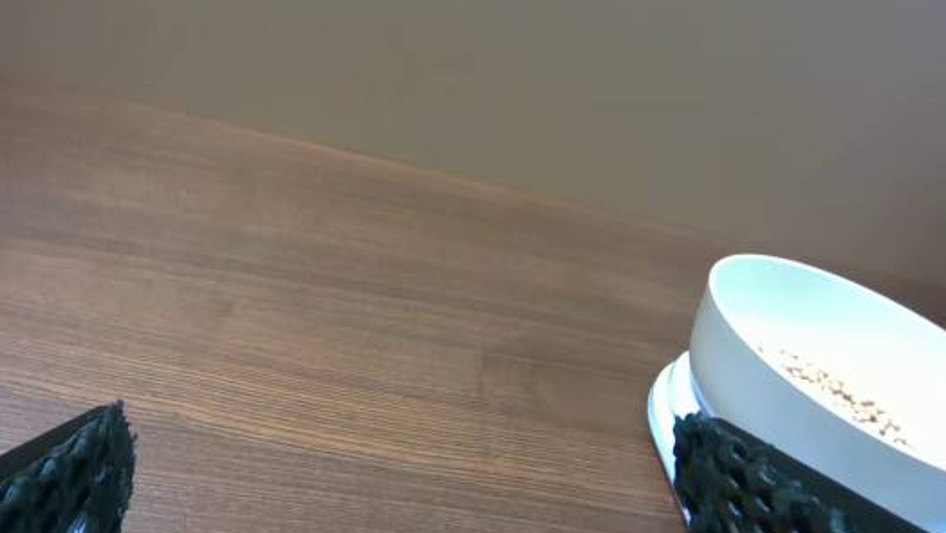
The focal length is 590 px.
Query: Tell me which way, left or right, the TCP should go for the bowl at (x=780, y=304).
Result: right
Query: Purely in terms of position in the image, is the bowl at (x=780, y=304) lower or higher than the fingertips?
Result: higher
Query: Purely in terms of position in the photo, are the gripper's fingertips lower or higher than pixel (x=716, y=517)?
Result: higher
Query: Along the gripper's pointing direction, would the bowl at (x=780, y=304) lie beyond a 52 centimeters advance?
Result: no
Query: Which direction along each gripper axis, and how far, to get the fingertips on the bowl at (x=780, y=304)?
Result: right by 23.4 centimeters; down by 13.5 centimeters; forward by 24.9 centimeters
